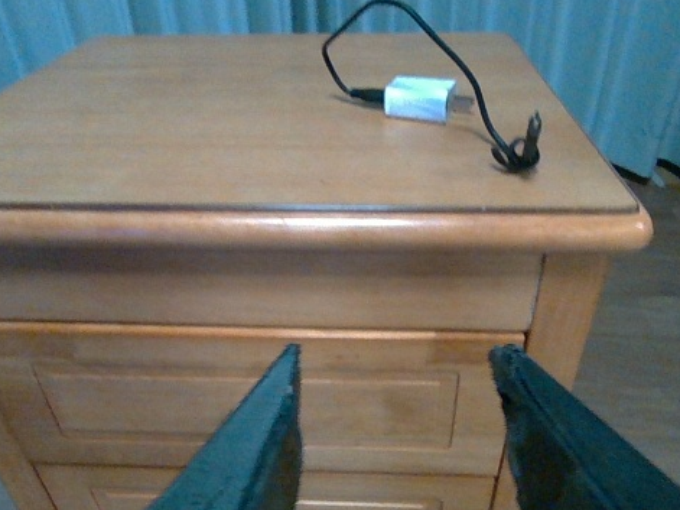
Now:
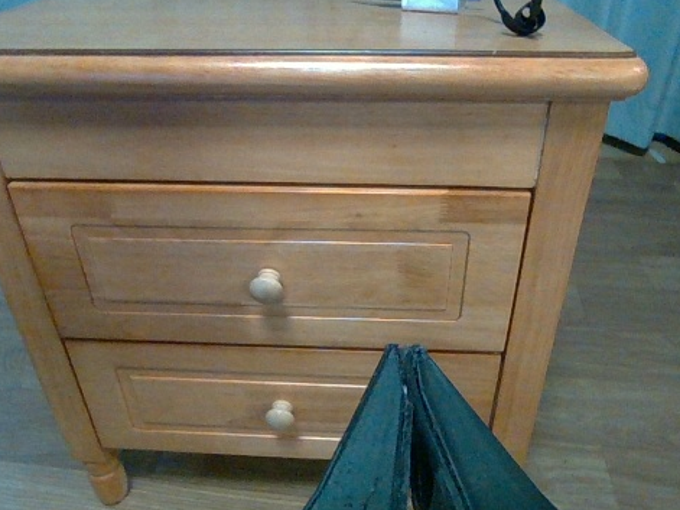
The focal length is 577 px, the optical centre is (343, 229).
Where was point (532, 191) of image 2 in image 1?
[525, 333]
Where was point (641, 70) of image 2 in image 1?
[644, 226]
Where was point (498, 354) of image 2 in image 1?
[492, 478]
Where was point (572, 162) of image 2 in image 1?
[569, 309]
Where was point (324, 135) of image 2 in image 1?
[299, 283]
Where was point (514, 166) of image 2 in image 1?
[507, 311]
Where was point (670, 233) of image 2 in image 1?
[671, 270]
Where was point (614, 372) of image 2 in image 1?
hidden
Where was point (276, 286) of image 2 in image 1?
hidden
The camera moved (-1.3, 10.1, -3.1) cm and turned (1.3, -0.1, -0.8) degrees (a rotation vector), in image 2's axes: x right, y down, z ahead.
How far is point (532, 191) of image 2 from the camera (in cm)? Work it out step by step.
Match in image 1: (525, 333)
Lens distortion: small
Without the rotation = (525, 333) rotated by (-1.3, 0.1, 0.8) degrees = (525, 349)
Shift in y = 349 − 191 = 158 px
Pixels from centre = 349 − 229 = 120 px
Depth = (focal length × move down − pixels from centre × move ahead) ÷ shift = (577 × 10.1 − 120 × (-3.1)) ÷ 158 = (5827.7 − (-372)) ÷ 158 = 6199.7 ÷ 158 = 39.2 cm
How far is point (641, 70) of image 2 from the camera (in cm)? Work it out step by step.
Match in image 1: (644, 226)
Lens distortion: small
Without the rotation = (644, 226) rotated by (-1.3, 0.1, 0.8) degrees = (645, 243)
Shift in y = 243 − 70 = 173 px
Pixels from centre = 243 − 229 = 14 px
Depth = (focal length × move down − pixels from centre × move ahead) ÷ shift = (577 × 10.1 − 14 × (-3.1)) ÷ 173 = (5827.7 − (-43.4)) ÷ 173 = 5871.1 ÷ 173 = 33.9 cm
